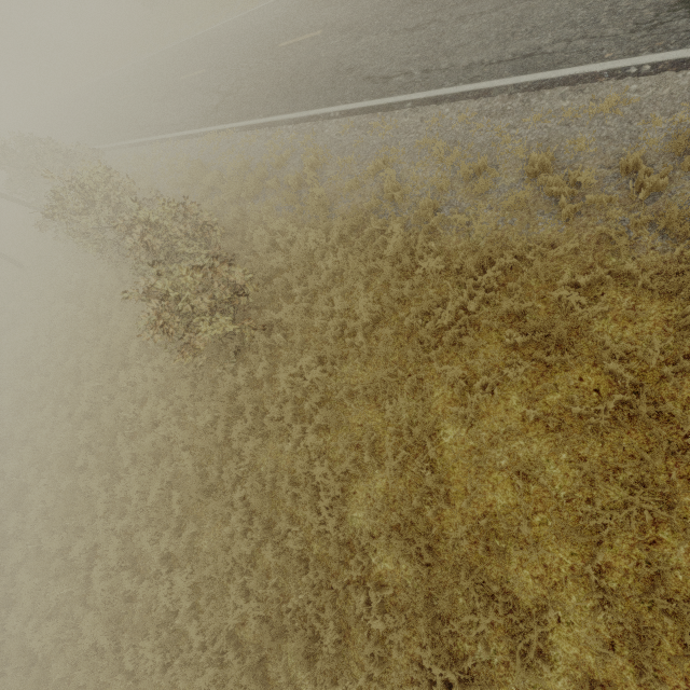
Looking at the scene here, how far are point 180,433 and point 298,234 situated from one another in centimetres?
620

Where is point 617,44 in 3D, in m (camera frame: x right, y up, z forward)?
(5.33, 5.88, 6.76)

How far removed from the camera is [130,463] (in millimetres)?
9781

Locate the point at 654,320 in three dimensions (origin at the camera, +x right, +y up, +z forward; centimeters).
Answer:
(477, 37, 531)

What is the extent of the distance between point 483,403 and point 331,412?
9.53 feet

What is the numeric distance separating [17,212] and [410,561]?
3259cm

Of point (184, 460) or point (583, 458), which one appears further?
point (184, 460)

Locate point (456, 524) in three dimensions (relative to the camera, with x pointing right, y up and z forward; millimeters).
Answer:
(1826, -2937, 5645)

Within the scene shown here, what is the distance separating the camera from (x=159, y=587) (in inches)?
304

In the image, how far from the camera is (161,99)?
18062 mm

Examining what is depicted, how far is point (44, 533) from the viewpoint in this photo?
10.3 metres

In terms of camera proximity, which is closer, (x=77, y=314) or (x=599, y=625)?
(x=599, y=625)

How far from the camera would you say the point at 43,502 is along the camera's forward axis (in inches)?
439

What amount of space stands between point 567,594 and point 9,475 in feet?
55.3

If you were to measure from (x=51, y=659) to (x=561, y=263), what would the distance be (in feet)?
48.9

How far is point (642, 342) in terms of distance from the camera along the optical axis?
529cm

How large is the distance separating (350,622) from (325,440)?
3049mm

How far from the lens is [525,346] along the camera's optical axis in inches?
239

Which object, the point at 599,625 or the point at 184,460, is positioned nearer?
the point at 599,625

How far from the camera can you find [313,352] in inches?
307

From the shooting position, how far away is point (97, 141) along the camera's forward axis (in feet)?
69.8

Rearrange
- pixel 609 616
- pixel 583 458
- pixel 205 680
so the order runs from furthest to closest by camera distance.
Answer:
1. pixel 205 680
2. pixel 583 458
3. pixel 609 616

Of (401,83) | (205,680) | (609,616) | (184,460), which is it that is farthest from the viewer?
(401,83)
